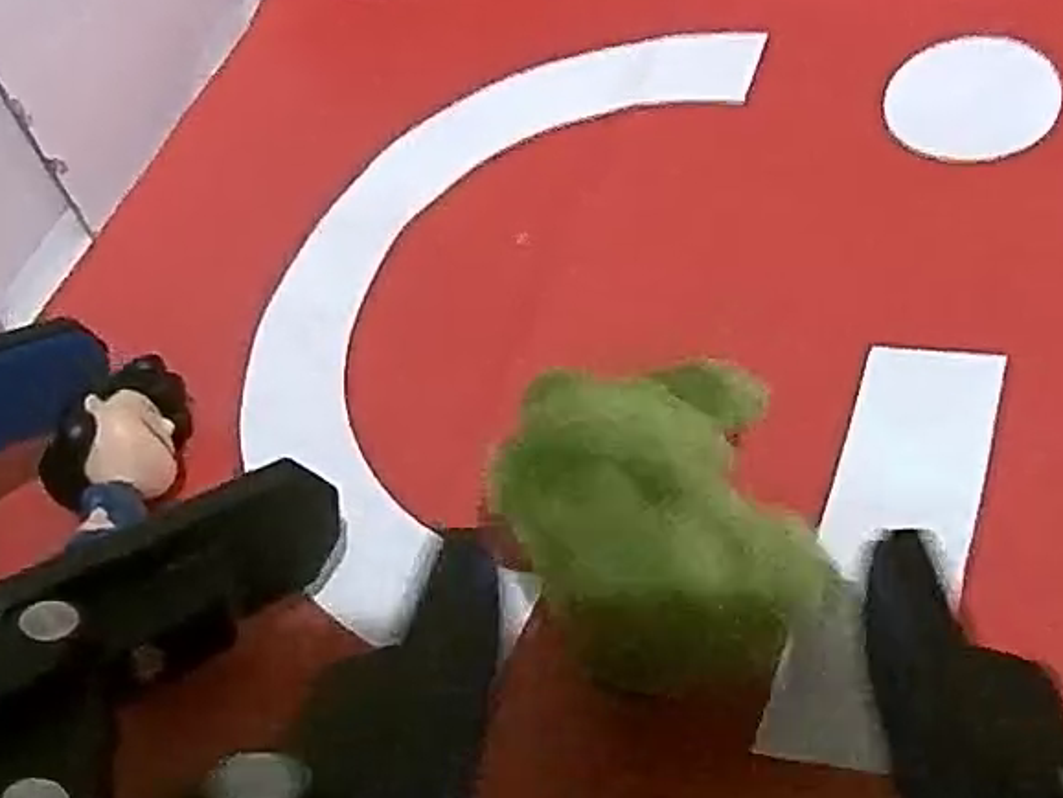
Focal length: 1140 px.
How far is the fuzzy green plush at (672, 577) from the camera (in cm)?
13.5
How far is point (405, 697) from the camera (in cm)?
8.9
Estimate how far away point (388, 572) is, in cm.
15.6
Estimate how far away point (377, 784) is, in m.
0.078
